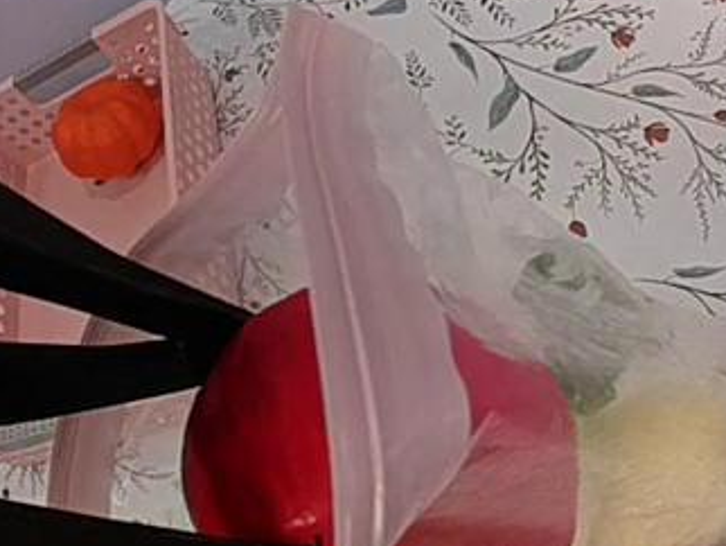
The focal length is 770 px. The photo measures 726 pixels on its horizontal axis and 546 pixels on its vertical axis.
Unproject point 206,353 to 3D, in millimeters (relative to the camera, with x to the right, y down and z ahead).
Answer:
(-32, 17, 156)

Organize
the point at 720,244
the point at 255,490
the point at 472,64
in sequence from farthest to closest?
the point at 472,64 → the point at 720,244 → the point at 255,490

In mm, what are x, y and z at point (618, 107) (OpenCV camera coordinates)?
(153, -95, 432)

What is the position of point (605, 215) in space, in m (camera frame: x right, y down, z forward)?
(0.134, -0.030, 0.411)

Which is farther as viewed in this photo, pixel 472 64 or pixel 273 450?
pixel 472 64

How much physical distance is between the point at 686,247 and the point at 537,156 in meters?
0.105

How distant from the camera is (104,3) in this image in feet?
2.145

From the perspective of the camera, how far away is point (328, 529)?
11.4 centimetres

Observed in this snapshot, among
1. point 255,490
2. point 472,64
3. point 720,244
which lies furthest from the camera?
point 472,64

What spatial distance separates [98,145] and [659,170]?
37.0 centimetres

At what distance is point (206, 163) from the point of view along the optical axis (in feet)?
1.628

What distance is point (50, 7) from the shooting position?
0.613 m

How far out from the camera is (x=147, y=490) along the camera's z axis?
0.450 meters

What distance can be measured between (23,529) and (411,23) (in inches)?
19.05

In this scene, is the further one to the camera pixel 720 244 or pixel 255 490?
pixel 720 244

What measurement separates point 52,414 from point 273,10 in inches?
19.07

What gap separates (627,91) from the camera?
433 mm

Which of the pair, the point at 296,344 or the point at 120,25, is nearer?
the point at 296,344

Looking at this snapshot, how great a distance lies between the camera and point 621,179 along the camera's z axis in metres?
0.414

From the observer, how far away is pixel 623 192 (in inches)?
16.20

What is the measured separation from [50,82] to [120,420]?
27.4 cm

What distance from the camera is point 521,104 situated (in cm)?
45.9

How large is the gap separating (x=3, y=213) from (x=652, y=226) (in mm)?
349
